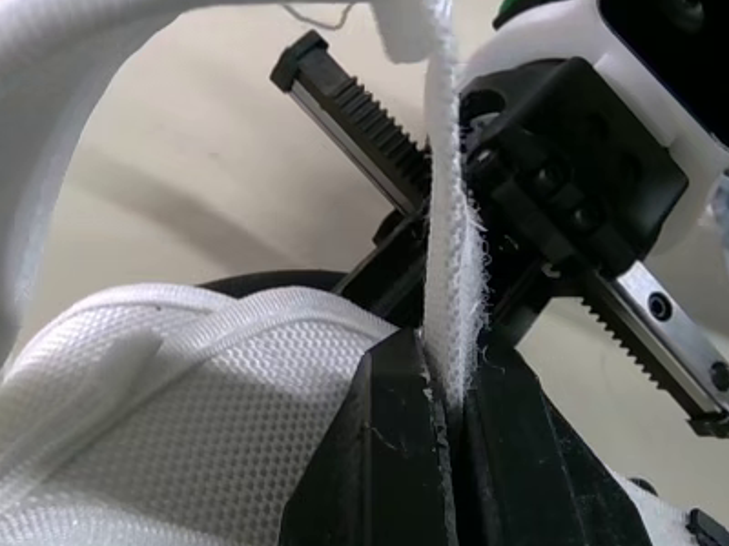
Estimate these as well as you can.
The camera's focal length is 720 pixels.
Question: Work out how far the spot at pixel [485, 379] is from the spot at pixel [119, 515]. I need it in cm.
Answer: 4.5

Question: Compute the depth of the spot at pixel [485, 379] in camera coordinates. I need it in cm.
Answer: 7.9

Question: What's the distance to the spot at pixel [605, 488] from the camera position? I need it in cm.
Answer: 6.6

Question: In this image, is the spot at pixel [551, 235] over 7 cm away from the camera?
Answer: yes

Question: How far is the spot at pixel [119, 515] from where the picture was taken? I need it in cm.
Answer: 8.2

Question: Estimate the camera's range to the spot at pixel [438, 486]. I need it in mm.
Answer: 63

